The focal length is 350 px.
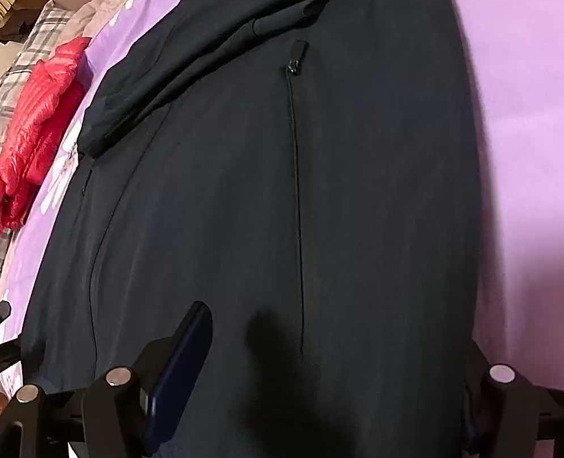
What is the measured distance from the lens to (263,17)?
25.4 cm

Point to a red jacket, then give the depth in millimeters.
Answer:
[33, 142], 685 millimeters

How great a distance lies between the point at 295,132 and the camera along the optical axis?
18.3 centimetres

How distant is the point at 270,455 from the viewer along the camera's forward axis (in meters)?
0.120

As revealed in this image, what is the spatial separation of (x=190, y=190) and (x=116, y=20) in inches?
30.01

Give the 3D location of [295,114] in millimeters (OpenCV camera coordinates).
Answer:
(7, -64, 190)

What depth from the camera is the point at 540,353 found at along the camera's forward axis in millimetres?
89

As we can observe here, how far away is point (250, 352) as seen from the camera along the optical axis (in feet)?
0.482

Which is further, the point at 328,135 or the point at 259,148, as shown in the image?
the point at 259,148

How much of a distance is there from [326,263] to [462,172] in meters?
0.066

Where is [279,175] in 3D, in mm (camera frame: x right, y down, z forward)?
(-1, -27, 177)

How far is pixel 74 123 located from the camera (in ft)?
2.364

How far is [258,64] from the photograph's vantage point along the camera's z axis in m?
0.243

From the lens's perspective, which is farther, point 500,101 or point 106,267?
point 106,267

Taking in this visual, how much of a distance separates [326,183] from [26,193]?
0.879 m

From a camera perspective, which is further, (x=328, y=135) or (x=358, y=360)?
(x=328, y=135)

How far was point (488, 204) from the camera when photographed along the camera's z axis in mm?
118

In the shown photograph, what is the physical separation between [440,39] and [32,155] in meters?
0.890
